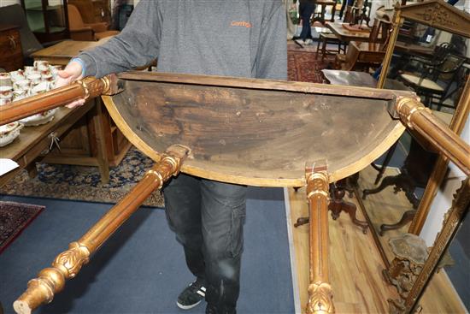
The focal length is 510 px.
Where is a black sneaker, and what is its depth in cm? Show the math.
Pixel: (191, 295)
Opposite edges: (179, 307), (203, 280)
Size in pixels = √((203 − 179)² + (307 − 280)²) = 36 px
Real size ≈ 19.0 cm
Depth = focal length × real size ÷ size in pixels = 510 × 19.0 ÷ 36 = 269.2 cm
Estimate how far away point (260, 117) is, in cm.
177.0
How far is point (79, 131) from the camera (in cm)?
368.1
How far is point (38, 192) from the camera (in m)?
3.509
